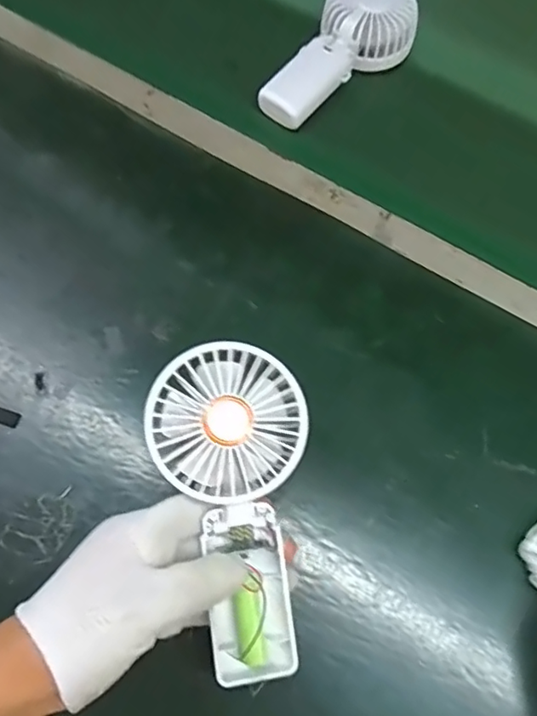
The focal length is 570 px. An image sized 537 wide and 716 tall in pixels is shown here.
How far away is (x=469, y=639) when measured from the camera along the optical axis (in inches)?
13.72

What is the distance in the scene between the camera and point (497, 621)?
351mm

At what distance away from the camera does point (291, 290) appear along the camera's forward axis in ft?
1.431

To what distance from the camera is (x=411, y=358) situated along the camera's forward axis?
0.413 meters

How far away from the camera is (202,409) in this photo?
31.1cm

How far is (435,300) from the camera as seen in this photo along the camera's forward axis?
1.402ft

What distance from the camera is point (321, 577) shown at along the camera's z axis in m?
0.360

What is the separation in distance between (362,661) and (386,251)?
290mm

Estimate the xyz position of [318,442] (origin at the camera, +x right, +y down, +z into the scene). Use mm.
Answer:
(35, 59, 394)

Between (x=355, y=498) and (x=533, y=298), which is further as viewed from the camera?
(x=533, y=298)

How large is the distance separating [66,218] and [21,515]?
227mm

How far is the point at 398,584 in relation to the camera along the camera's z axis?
359 millimetres

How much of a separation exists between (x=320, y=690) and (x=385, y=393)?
7.69 inches

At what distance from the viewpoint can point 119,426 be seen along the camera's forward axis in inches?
15.60

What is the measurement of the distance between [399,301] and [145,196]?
220 mm

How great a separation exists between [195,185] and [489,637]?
39.0cm

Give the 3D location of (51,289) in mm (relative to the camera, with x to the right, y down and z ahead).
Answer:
(-164, -52, 432)

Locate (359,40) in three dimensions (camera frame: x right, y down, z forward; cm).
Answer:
(8.2, -28.6, 50.9)

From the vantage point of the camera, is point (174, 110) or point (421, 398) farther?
point (174, 110)

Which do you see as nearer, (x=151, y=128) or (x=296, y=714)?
(x=296, y=714)

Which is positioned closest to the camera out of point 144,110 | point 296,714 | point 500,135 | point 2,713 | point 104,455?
point 2,713

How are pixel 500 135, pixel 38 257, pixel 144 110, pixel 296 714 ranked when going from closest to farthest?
pixel 296 714 < pixel 38 257 < pixel 144 110 < pixel 500 135

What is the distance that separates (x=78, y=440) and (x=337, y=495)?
0.182 m
